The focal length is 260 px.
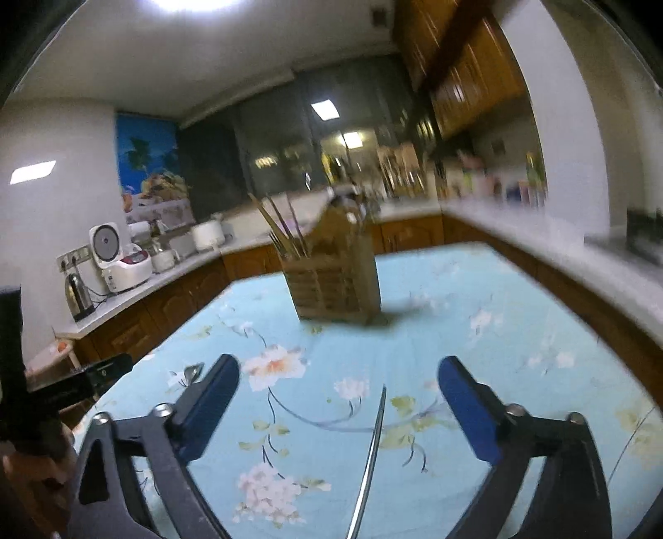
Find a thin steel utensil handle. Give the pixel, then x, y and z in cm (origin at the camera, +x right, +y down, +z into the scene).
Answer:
(371, 460), at (2.8, 14.6, 17.4)

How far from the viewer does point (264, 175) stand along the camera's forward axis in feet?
6.781

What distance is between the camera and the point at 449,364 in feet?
0.304

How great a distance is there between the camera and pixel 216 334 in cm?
46.9

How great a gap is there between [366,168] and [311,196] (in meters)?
0.502

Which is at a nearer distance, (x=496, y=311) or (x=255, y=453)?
(x=255, y=453)

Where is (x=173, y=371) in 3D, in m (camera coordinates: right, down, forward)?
(-0.283, 0.150, 0.357)

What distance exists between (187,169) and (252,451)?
2.740 meters

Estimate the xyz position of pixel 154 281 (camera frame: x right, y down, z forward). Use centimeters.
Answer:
(-96.4, -1.6, 110.1)

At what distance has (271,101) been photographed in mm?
1822

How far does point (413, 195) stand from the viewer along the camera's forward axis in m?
1.626

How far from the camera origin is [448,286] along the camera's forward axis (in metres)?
0.445

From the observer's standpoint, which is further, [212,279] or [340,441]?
[212,279]

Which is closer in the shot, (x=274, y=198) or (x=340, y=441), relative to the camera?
(x=340, y=441)

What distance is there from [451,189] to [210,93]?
2296mm

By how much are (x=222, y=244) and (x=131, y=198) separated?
90.7 centimetres

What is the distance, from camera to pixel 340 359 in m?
0.324

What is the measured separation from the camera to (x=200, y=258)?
1526mm
